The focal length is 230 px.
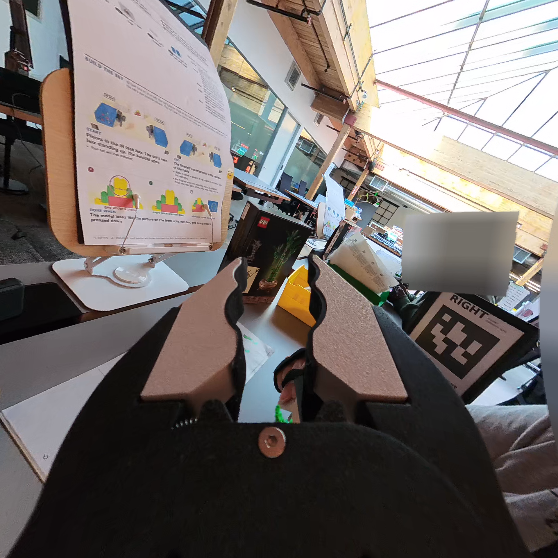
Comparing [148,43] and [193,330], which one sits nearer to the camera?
[193,330]

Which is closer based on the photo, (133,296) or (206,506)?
(206,506)

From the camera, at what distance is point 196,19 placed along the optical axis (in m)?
3.520

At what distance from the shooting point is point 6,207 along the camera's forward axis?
1595 mm

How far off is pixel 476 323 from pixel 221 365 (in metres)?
0.804

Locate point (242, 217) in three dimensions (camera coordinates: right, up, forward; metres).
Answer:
(-0.088, 0.148, 0.563)

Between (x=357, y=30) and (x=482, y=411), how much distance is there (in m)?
6.179

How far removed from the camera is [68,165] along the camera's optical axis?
300mm

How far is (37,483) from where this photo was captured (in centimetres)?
22.8

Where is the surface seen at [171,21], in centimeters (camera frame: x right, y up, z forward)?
(-19.0, 45.8, 41.6)

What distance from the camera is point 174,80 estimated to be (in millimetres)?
390

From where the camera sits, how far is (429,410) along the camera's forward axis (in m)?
0.059

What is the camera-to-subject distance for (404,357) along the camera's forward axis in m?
0.073

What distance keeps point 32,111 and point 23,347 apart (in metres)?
1.366

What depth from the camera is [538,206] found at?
462.0cm

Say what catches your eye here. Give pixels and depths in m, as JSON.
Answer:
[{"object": "stand", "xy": [59, 174], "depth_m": 0.295}, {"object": "booklet", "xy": [64, 409], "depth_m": 0.284}, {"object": "dark set box", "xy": [271, 250], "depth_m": 0.608}]

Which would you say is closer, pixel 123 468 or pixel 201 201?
pixel 123 468

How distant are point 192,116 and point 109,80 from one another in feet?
0.451
